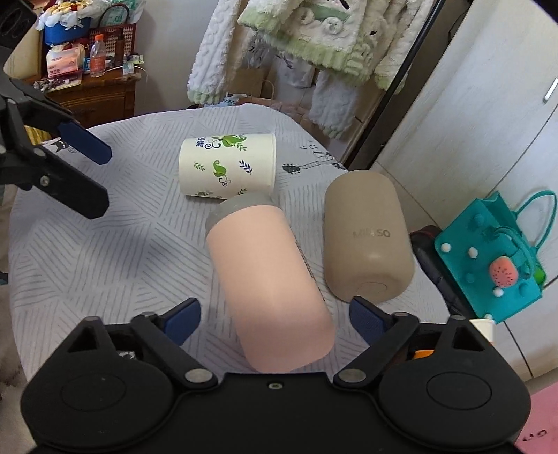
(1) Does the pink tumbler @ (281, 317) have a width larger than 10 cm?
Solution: no
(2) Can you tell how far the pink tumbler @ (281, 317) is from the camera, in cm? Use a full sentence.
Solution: The pink tumbler @ (281, 317) is at a depth of 14.3 cm.
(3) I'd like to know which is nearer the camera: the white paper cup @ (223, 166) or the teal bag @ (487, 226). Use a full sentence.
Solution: In the comparison between the white paper cup @ (223, 166) and the teal bag @ (487, 226), the closer to the camera is the white paper cup.
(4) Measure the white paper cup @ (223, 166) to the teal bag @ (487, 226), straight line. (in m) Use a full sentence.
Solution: From the white paper cup @ (223, 166) to the teal bag @ (487, 226) it is 0.572 m.
